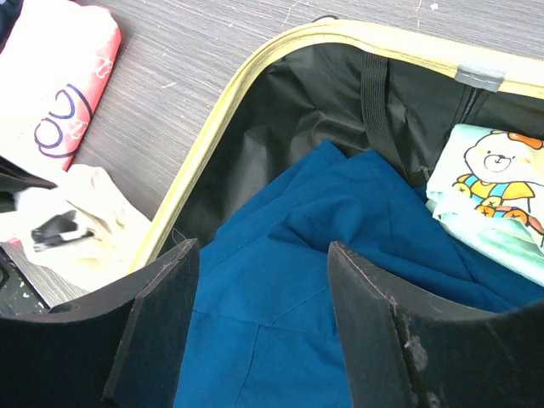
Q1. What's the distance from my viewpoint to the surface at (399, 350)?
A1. 7.0 cm.

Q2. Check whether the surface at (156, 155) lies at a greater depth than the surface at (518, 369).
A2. Yes.

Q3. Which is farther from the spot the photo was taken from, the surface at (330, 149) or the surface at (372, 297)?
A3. The surface at (330, 149).

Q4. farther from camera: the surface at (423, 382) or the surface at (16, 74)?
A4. The surface at (16, 74).

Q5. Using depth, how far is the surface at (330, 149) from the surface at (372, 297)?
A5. 26.4 cm.

